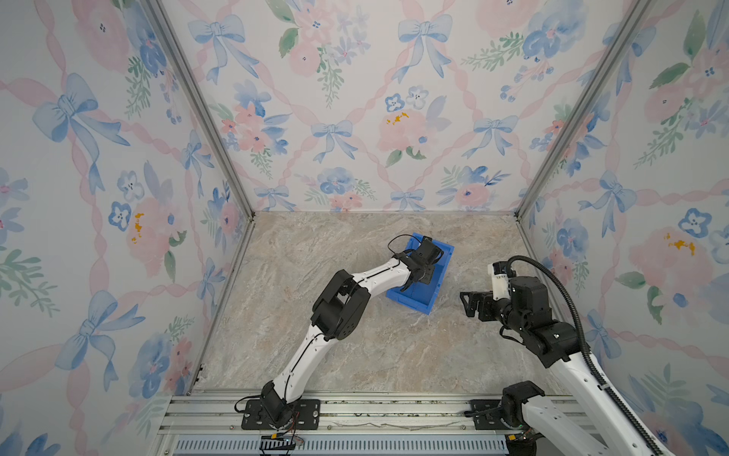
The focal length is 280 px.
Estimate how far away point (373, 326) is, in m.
0.91
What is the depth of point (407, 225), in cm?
118.3
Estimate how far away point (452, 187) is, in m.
1.16
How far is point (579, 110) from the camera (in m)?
0.88
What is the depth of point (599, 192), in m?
0.84
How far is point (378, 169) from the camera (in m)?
1.10
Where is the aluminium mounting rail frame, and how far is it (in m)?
(352, 423), 0.747 m
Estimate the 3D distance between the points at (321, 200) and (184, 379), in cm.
77.5
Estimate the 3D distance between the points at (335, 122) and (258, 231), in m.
0.54
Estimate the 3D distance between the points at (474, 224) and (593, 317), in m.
0.51
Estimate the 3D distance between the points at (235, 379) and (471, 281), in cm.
82.5
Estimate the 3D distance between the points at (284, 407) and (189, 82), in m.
0.91
